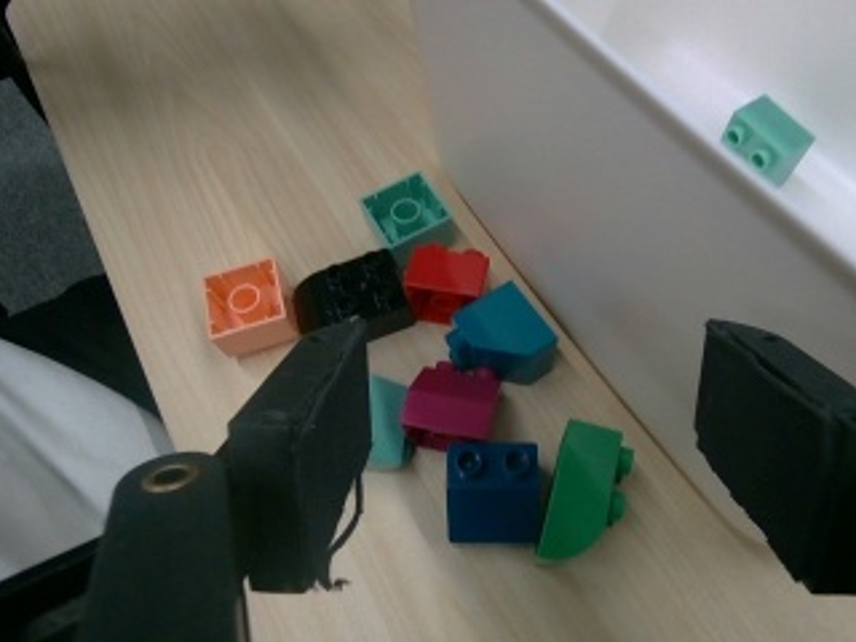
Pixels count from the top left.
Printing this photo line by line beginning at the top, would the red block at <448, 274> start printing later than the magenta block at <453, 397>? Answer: no
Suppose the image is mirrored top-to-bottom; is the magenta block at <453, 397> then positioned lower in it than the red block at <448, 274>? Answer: no
